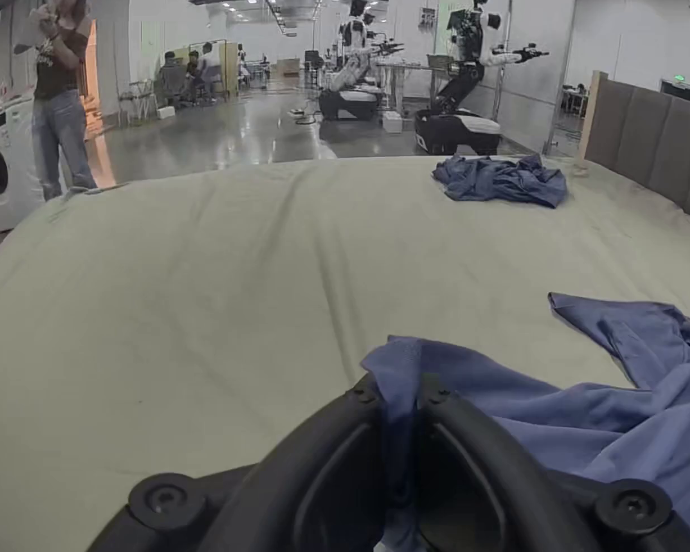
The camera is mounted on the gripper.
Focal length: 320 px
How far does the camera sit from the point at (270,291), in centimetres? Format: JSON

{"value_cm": 39.9}

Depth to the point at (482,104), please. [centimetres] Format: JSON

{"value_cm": 321.8}

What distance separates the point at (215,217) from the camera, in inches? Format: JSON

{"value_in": 22.5}

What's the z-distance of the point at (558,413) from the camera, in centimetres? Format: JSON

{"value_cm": 17.7}

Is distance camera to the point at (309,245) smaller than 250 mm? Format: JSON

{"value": false}

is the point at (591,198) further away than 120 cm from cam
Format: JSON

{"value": false}

